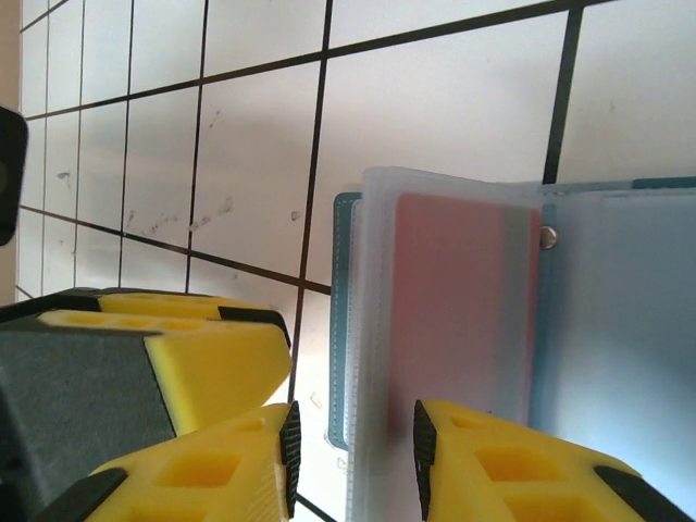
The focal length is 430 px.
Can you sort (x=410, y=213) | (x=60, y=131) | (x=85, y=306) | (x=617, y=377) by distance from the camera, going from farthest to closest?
1. (x=60, y=131)
2. (x=85, y=306)
3. (x=617, y=377)
4. (x=410, y=213)

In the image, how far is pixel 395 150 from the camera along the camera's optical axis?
0.530 feet

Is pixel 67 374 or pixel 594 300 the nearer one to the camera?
pixel 67 374

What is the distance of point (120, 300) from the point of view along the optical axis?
14.2 cm

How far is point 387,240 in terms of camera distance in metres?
0.09

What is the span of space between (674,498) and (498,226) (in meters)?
0.08

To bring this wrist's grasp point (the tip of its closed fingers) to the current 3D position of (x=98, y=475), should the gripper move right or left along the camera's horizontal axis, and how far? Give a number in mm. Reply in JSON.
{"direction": "left", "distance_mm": 39}

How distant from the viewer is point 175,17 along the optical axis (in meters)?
0.27

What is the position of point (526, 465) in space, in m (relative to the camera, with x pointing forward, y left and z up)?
(0.069, -0.029, -0.033)

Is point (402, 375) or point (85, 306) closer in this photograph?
point (402, 375)

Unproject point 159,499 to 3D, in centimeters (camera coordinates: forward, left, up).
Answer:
(5.7, 2.5, -3.2)

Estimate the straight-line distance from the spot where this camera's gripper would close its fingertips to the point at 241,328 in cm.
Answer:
4.3

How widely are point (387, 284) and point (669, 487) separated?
8.9 centimetres

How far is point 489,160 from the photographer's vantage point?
138mm

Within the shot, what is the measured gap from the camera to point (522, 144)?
0.13 metres

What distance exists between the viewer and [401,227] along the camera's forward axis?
90 mm

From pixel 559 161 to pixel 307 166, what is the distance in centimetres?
10.6

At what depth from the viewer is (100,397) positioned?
0.316ft

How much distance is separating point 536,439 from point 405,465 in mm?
36

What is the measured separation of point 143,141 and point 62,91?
0.612 feet

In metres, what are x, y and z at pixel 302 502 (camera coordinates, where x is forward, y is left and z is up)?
(0.198, 0.021, -0.110)

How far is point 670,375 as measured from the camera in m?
0.10

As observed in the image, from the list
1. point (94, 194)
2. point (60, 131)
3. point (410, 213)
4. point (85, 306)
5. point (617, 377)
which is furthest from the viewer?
point (60, 131)

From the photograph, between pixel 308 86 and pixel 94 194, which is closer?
pixel 308 86

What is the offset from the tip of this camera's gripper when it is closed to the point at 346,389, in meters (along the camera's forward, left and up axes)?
(0.086, 0.003, -0.017)

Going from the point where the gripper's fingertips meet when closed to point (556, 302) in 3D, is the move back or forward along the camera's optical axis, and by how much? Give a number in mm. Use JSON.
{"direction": "forward", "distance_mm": 31}

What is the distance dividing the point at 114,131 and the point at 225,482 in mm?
335
